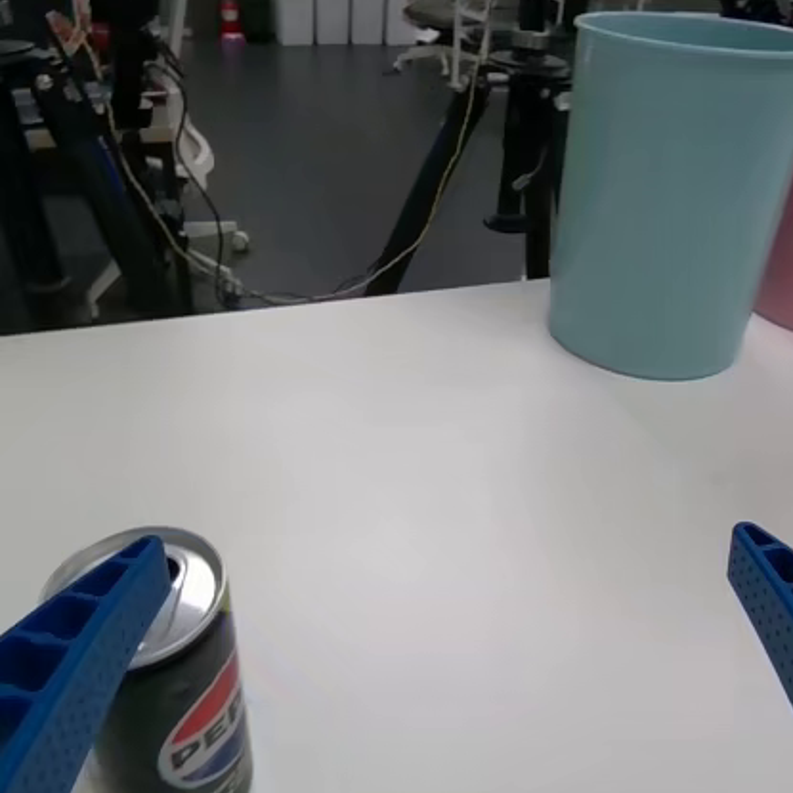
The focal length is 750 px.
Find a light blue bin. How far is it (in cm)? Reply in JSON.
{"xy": [679, 169], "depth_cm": 44.6}
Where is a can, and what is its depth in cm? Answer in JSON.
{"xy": [172, 753], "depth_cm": 21.9}
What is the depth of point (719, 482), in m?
0.429
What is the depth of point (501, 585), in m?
0.354
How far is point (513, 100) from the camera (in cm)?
91.9
